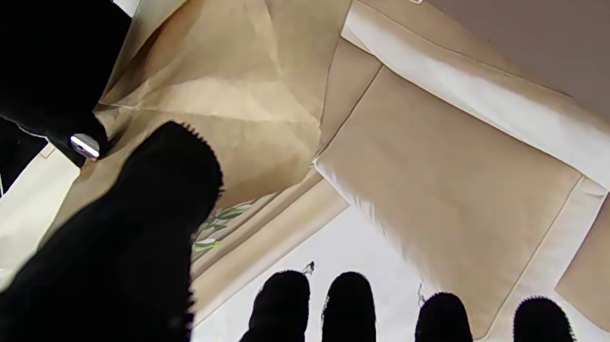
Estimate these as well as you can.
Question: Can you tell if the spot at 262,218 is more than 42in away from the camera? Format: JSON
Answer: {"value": false}

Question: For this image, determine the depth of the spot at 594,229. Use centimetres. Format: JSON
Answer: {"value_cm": 41.8}

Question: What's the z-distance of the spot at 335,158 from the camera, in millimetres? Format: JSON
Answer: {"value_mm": 690}

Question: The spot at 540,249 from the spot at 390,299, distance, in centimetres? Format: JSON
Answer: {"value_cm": 17.7}

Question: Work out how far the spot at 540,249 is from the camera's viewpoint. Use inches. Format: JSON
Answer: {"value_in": 17.2}

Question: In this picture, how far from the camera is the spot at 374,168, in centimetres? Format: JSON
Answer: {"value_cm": 63.0}

